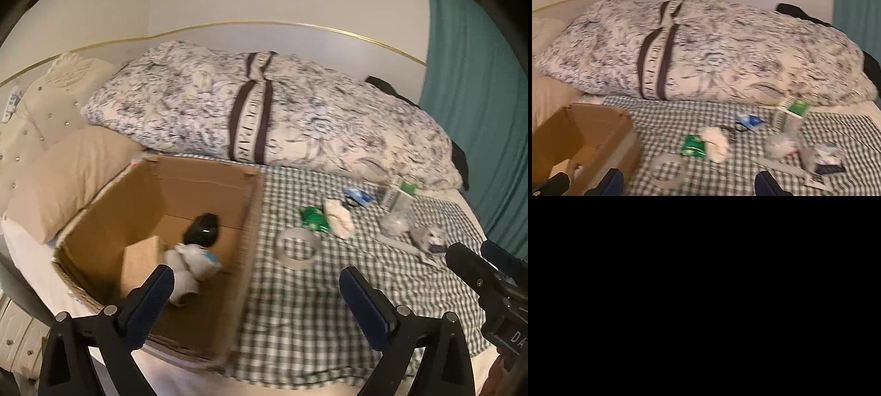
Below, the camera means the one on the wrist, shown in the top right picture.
Q: How wide does the hand have to open to take the green packet located at (694, 145) (centimetres)?
A: Roughly 5.4 cm.
